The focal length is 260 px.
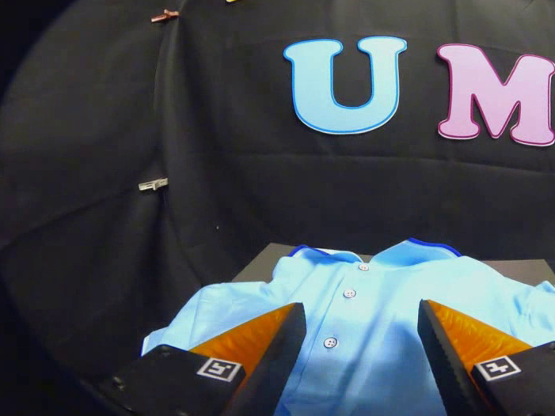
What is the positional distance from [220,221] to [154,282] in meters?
0.414

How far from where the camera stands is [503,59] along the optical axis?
381mm

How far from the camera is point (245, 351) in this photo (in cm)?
9.6

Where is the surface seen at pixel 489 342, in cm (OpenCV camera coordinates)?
(8.1, 7.0, 6.7)

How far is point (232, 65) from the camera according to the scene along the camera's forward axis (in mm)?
696

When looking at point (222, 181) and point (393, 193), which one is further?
point (222, 181)

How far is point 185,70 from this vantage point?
765mm

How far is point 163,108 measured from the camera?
0.819 meters

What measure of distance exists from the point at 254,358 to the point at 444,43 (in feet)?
2.598

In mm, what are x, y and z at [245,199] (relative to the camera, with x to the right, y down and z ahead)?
(-113, -31, 890)

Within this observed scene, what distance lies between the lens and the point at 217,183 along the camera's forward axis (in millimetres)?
906

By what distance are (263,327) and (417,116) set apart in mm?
673

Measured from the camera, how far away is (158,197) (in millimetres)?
917

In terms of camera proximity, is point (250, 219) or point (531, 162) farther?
point (250, 219)

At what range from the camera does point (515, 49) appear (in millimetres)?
342

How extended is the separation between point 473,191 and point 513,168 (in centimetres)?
15.1

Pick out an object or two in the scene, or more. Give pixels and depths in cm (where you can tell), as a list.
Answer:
- collar (422,254)
- button placket (347,294)
- dark bench (533,268): 20.2 cm
